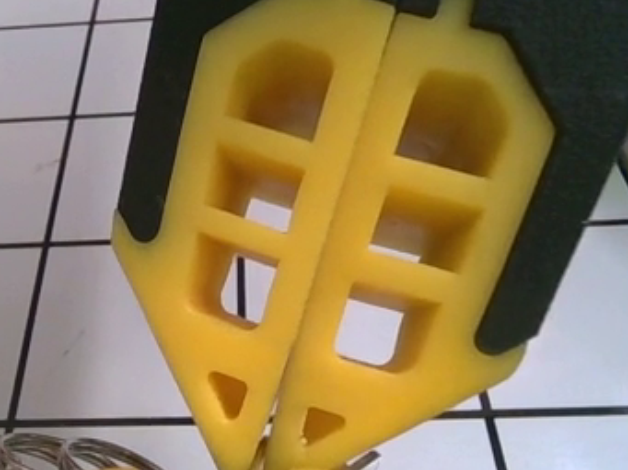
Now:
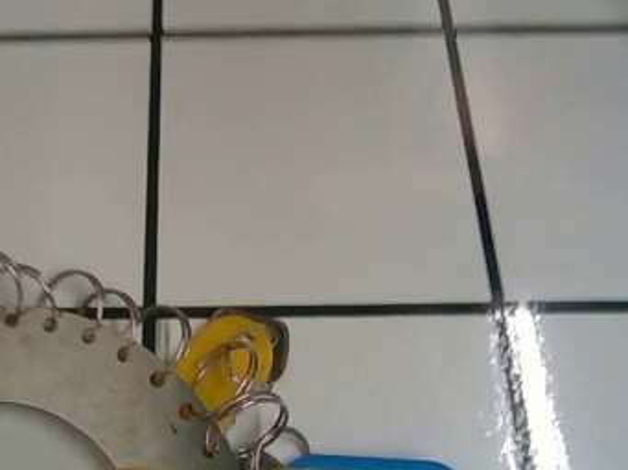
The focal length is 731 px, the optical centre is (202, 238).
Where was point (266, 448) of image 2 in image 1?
out of view
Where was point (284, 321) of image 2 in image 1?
hidden
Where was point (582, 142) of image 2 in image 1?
hidden
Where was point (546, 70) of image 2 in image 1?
hidden
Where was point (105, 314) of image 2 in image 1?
hidden
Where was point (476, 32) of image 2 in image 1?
hidden
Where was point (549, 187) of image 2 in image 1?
hidden
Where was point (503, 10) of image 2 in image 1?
hidden
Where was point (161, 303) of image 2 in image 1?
hidden
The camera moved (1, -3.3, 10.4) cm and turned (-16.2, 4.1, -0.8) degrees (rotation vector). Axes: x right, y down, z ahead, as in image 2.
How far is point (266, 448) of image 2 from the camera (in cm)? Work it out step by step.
In image 1: out of view, so can't triangulate
Depth by eye: about 19.1 cm
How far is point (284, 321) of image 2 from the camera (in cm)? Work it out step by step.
In image 1: hidden, so can't triangulate
Depth by eye: about 20.7 cm
